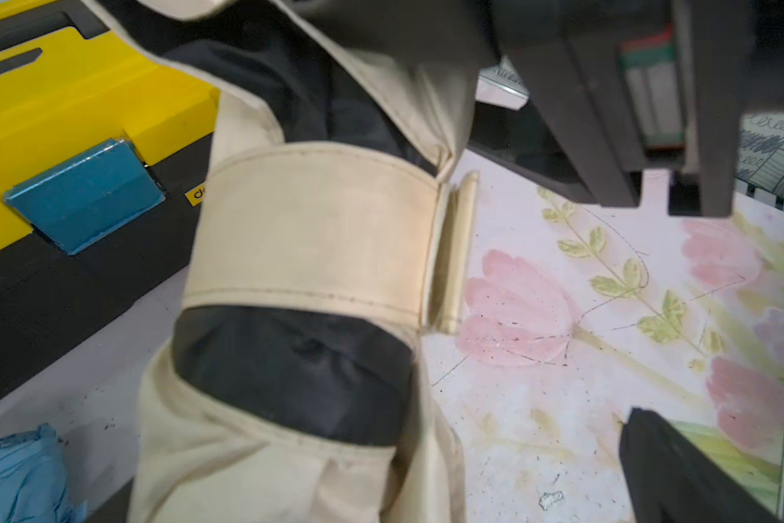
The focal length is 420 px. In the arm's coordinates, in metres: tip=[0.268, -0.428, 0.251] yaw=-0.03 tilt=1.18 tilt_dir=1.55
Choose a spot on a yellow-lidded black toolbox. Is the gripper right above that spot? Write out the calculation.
Yellow-lidded black toolbox: pixel (28, 141)
Where the gripper would land: (428, 437)
Offset right in the image ≈ -0.226 m
Offset up in the image ≈ 0.151 m
Image right, in the arm's axes = (cos(yaw), sin(yaw)) = (cos(-0.03), sin(-0.03)) = (1.000, -0.030)
Image up, in the arm's axes = (-sin(yaw), cos(yaw)) = (0.030, 1.000)
Move = offset right × image right + offset up × image up = -0.226 × (1.000, -0.030) + 0.151 × (0.030, 1.000) = (-0.221, 0.158) m
Target = tip + move = (0.268, -0.428) + (-0.221, 0.158) = (0.047, -0.270) m
Length of the move = √((-0.221)² + 0.158²) = 0.272 m
Lined up (within 0.02 m)? 0.272 ≥ 0.02, so no
